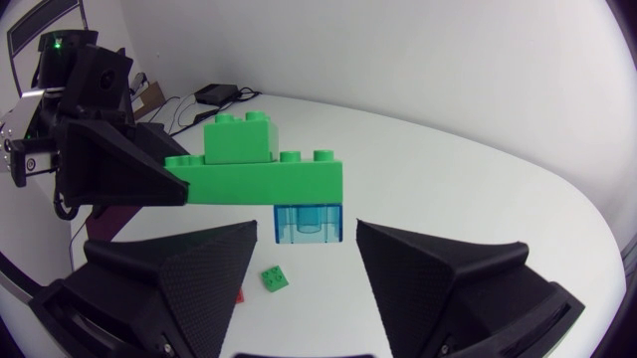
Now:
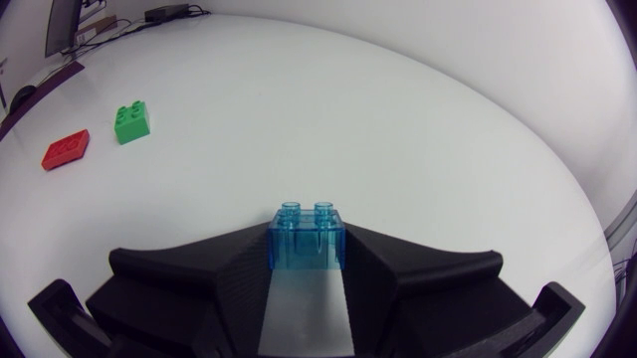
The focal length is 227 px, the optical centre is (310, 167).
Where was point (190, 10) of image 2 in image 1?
[242, 92]
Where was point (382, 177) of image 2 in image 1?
hidden
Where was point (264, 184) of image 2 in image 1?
[365, 312]
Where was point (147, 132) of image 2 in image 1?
[287, 283]
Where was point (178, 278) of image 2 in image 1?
on the gripper
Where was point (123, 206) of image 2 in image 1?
[295, 331]
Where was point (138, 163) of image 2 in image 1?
[293, 306]
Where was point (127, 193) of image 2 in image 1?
[294, 324]
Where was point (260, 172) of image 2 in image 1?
[362, 305]
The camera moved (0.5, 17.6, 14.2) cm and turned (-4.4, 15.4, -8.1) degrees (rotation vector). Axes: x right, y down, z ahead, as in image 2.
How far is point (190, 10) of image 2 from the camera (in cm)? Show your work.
Same point in image 1: (242, 92)
Lens distortion: too large to triangulate
Depth ≈ 66.4 cm
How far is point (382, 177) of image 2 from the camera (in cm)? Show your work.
Same point in image 1: hidden, so can't triangulate
Depth ≈ 16.8 cm
